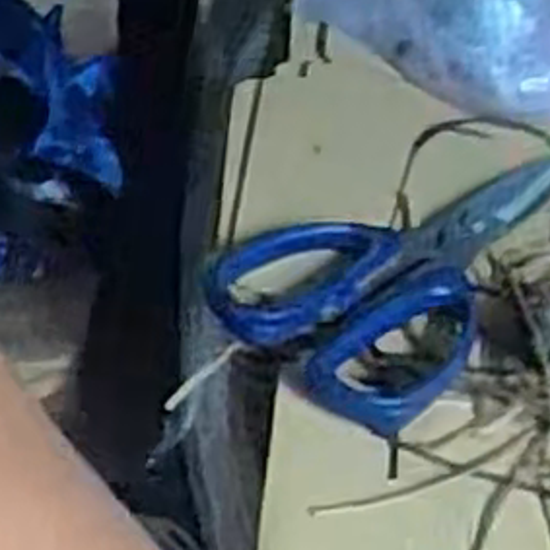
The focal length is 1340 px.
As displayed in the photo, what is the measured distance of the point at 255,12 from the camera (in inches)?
24.83

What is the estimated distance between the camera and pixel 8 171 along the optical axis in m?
0.56

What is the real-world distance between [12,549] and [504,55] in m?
0.38

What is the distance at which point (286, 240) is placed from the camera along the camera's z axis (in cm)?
46.4

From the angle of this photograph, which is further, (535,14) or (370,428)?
(535,14)

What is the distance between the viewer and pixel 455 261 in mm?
472

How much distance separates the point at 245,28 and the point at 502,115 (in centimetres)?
15.1

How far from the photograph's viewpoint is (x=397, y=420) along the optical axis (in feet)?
1.35

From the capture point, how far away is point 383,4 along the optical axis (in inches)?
22.02

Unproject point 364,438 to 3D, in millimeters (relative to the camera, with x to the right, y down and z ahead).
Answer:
(27, 50, 410)

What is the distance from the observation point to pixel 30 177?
555 millimetres

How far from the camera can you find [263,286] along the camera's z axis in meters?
0.45

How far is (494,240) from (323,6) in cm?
15.1

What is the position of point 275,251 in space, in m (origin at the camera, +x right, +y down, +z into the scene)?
(0.000, -0.008, 0.463)

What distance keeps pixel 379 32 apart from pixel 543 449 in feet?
0.70

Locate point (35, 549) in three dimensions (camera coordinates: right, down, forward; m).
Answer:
(-0.035, 0.040, 0.197)

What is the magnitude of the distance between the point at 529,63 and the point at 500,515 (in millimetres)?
201

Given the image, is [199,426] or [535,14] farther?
[535,14]

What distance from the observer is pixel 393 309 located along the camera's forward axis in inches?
17.54

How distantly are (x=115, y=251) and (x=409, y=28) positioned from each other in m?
0.18
